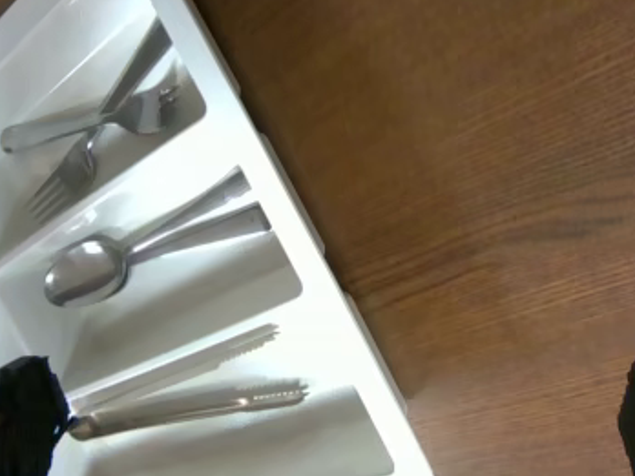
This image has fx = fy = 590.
### how far forward along the tool axis is the utensil located at (88, 272) relative to the finger tips
261 millimeters.

### whats the distance gripper tips -> the fork
366 millimeters.

### Could you tell me how far to the left or right the utensil located at (88, 272) is from the fingers?
Left 169 millimeters.

